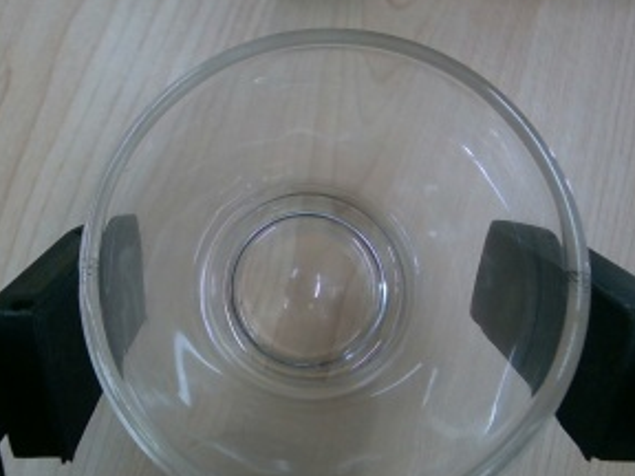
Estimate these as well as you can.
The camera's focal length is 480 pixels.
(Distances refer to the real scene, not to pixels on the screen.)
<question>How far is pixel 479,69 away from pixel 199,331?</question>
<answer>12.8 centimeters.</answer>
<question>How far is pixel 558,106 away from pixel 12,51?</question>
<answer>19.5 centimeters.</answer>
<question>How far is pixel 616,100 away from pixel 448,51?</question>
<answer>5.7 centimeters.</answer>
<question>Give me the range from the camera to pixel 558,106.</question>
<answer>16.7 centimeters.</answer>
<question>closest to cam between pixel 199,331 and pixel 448,51?</question>
<answer>Pixel 199,331.</answer>
<question>Along the viewing direction, how far away is pixel 12,51?</question>
<answer>16.3 centimeters.</answer>
<question>How far into the scene is pixel 616,100, counting from the camera?</question>
<answer>16.8 centimeters.</answer>
